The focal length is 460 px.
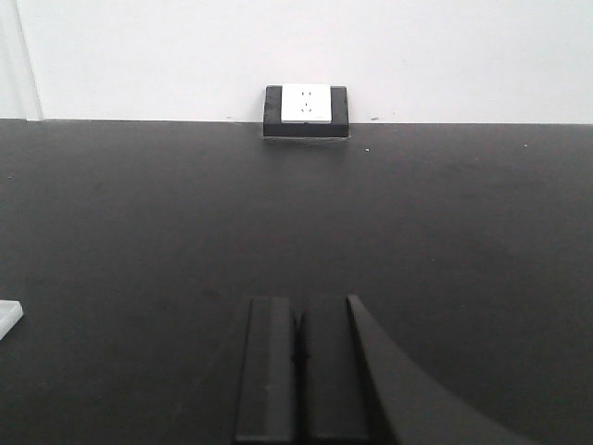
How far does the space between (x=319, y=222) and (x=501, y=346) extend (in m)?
0.23

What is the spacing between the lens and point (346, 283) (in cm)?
41.0

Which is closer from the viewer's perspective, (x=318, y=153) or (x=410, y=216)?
(x=410, y=216)

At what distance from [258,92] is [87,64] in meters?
0.31

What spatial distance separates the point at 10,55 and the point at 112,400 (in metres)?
0.75

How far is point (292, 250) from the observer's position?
0.46 m

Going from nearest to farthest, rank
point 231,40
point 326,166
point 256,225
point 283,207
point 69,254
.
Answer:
point 69,254 < point 256,225 < point 283,207 < point 326,166 < point 231,40

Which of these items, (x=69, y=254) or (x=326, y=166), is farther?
(x=326, y=166)

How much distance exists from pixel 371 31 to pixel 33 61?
23.50 inches

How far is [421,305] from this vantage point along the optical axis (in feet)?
1.26

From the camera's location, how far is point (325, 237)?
48.3cm

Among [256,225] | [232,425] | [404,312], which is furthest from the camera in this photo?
[256,225]

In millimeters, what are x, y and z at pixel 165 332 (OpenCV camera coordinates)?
(-100, 96, 353)

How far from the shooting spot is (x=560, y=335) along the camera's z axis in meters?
0.35

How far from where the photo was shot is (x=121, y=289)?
40.0 centimetres

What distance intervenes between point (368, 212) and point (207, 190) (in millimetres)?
208

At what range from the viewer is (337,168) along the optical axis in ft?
2.16

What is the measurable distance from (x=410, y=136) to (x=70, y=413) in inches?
25.66

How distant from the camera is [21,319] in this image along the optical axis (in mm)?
366

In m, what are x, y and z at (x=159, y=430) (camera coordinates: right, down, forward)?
(-0.082, 0.134, 0.277)

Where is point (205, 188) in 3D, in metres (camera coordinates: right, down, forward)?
(-0.118, -0.024, 0.592)

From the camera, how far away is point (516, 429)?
0.917ft

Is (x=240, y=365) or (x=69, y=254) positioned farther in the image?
(x=69, y=254)
